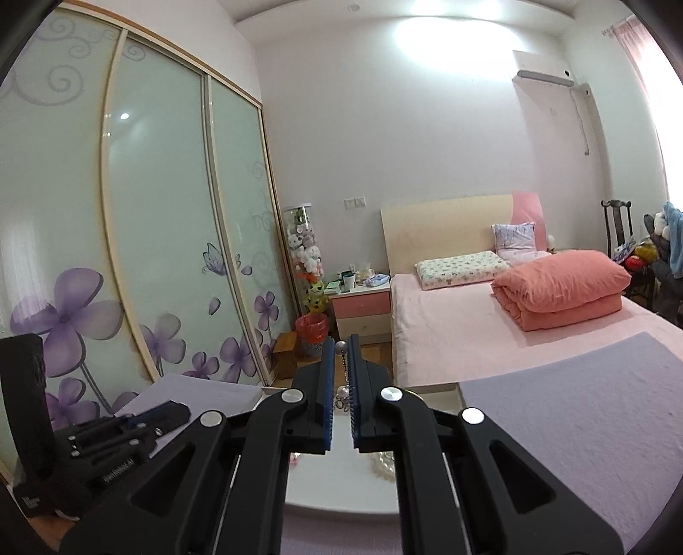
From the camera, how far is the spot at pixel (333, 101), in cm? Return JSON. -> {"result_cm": 196.1}
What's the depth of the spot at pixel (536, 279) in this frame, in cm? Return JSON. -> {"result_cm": 93.1}
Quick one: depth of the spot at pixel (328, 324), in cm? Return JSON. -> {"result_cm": 204.6}
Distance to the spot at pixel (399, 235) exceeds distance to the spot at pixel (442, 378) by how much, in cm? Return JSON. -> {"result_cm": 123.9}
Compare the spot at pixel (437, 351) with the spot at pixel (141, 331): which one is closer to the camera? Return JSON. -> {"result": "spot at pixel (141, 331)"}
